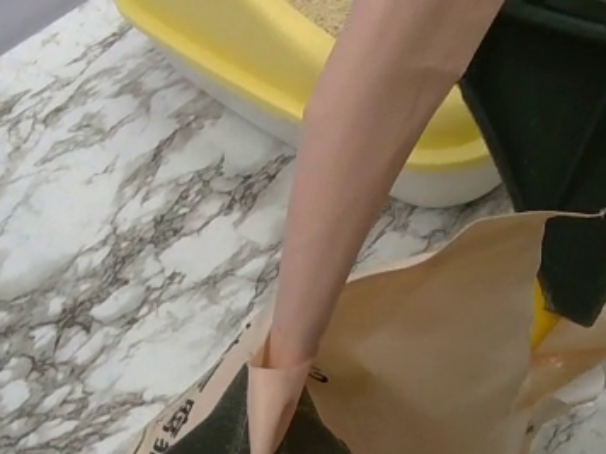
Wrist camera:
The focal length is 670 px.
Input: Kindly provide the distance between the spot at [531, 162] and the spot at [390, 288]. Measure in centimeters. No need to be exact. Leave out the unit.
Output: 8
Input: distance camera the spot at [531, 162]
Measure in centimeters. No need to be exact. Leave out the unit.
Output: 19
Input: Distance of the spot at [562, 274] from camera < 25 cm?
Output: Yes.
